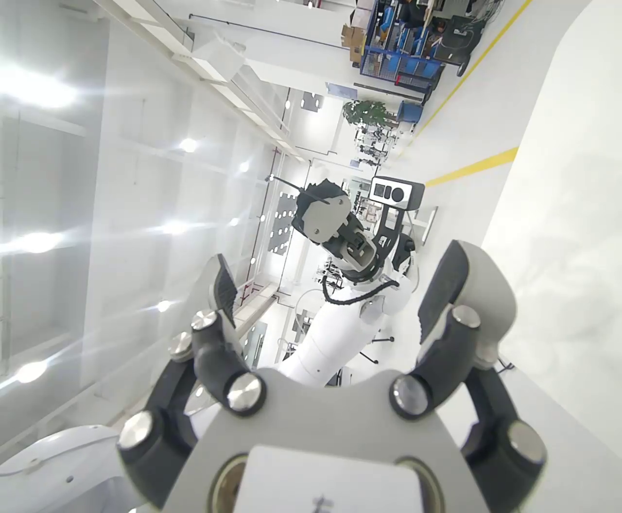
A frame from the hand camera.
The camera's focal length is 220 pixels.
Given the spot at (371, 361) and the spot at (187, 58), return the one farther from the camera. The spot at (187, 58).
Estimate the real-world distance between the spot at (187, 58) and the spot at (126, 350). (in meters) 5.7 m.
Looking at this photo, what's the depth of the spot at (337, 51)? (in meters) 4.3 m.
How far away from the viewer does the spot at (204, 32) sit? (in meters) 3.9 m.
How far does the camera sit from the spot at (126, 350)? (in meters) 4.1 m.
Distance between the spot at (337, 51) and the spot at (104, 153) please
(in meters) 4.5 m.
